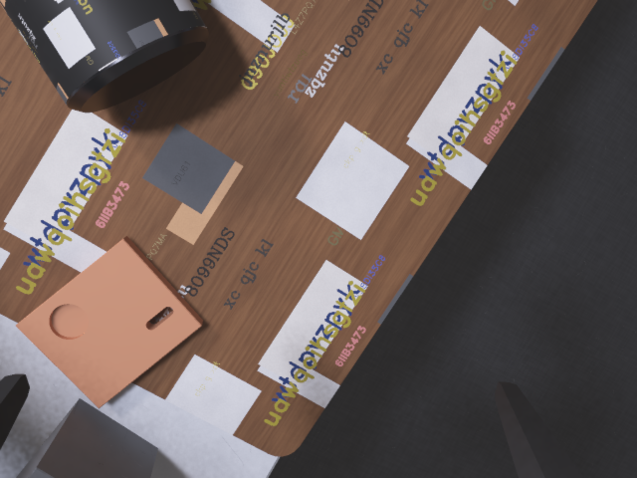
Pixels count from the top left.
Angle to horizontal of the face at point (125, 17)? roughly 14°
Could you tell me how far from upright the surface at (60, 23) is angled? roughly 67°
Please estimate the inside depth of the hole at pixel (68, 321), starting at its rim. roughly 4 mm
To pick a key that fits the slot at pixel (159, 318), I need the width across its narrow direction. roughly 6 mm
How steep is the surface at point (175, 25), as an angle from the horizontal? roughly 42°
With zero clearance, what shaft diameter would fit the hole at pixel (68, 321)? roughly 20 mm
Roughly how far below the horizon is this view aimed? roughly 77°
